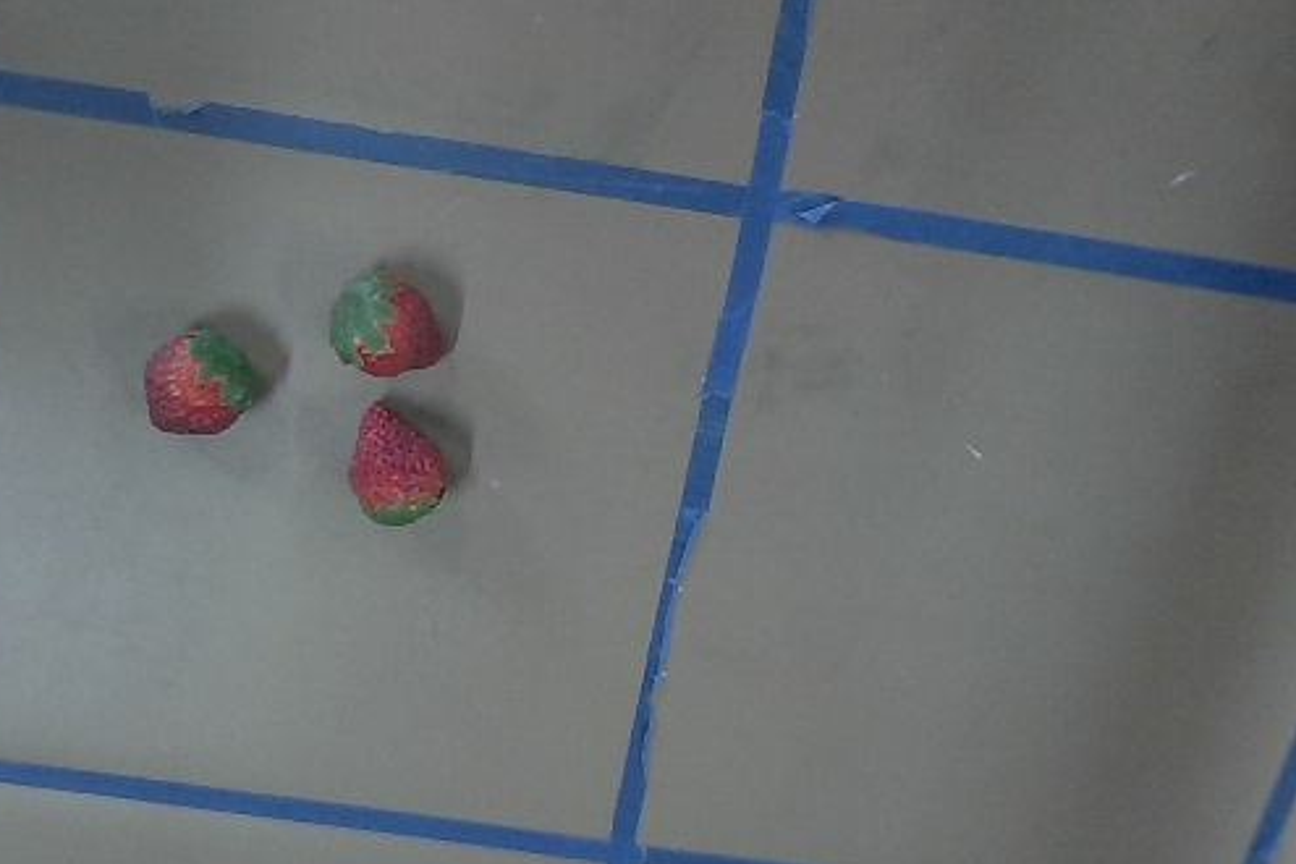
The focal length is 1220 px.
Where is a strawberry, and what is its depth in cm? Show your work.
Pixel: (401, 483)
Edges: (358, 437), (430, 509)
Apparent size = sqrt((430 - 358)^2 + (509 - 437)^2) = 102 px
Physical size ≈ 3.2 cm
Distance from the camera = focal length * physical size / apparent size = 1220 * 3.2 / 102 = 38.3 cm
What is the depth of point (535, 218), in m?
0.38
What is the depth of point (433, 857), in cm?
45.6
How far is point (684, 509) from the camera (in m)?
0.41
